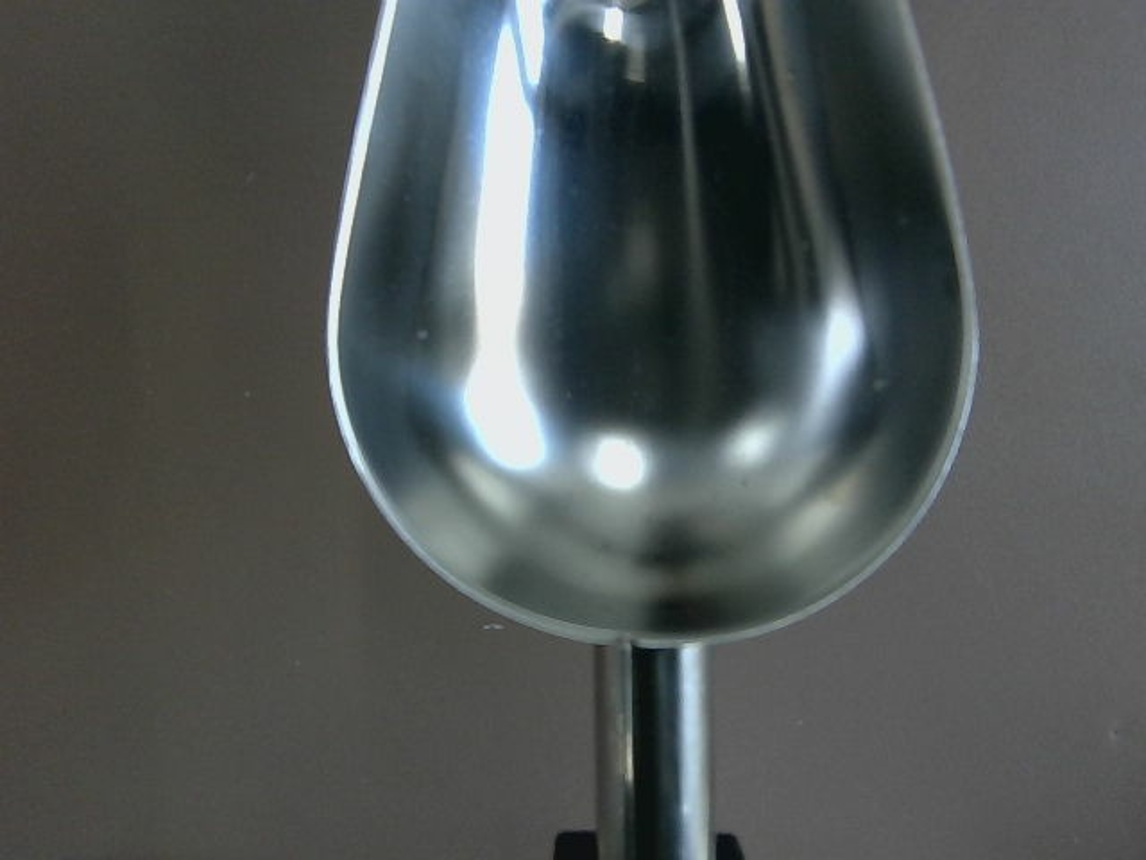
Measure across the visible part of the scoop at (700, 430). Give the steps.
Actual span ≈ 12.0 cm
Edges: (342, 430), (960, 430)
Span in pixels = 960 − 342 = 618 px
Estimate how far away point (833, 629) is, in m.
0.244
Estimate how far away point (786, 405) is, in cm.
14.5
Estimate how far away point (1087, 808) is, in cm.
25.2
